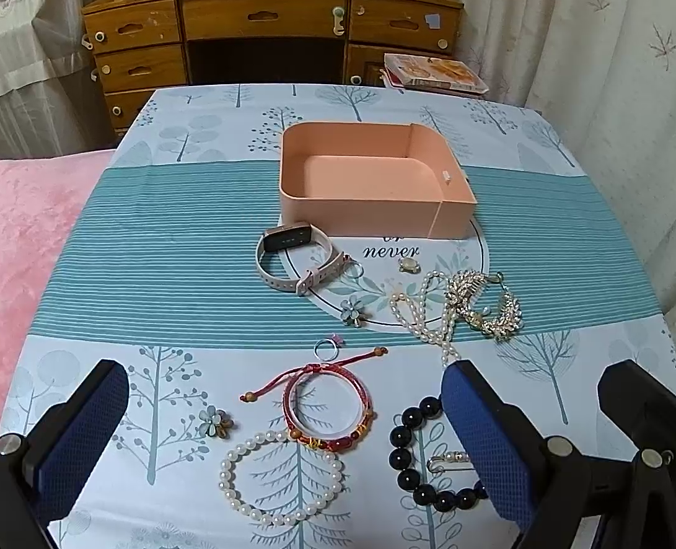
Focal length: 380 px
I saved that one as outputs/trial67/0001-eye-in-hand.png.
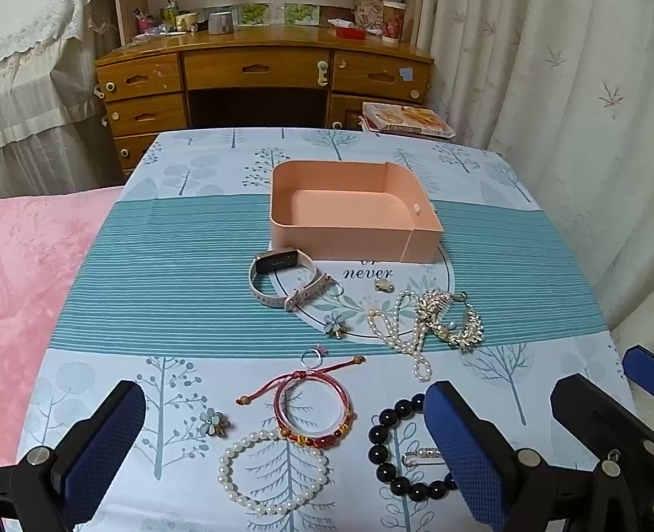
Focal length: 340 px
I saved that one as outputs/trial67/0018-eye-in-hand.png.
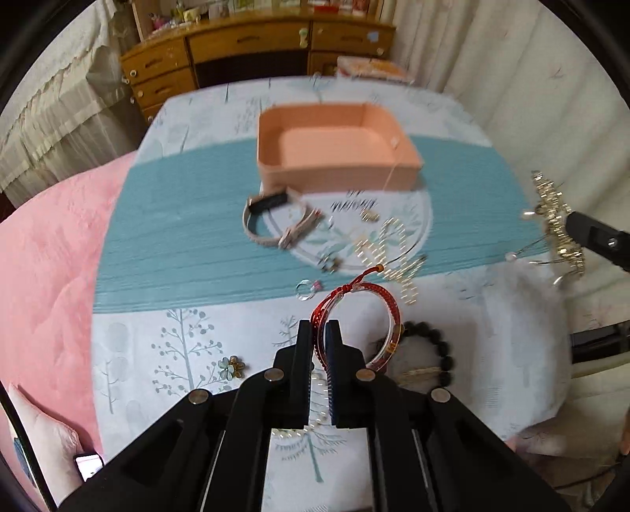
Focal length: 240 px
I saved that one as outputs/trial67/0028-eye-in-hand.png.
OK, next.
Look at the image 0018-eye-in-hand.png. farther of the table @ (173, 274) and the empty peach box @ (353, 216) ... The empty peach box.
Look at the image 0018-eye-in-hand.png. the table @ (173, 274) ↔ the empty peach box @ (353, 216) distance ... 9 inches.
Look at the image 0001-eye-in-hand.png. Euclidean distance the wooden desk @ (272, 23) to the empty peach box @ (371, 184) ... 33 inches.
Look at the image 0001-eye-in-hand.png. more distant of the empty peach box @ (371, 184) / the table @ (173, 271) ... The empty peach box.
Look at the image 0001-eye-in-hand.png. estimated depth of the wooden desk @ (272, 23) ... 36 inches.
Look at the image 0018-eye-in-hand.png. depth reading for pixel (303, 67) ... 39 inches.
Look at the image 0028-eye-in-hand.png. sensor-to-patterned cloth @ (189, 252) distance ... 9 inches.
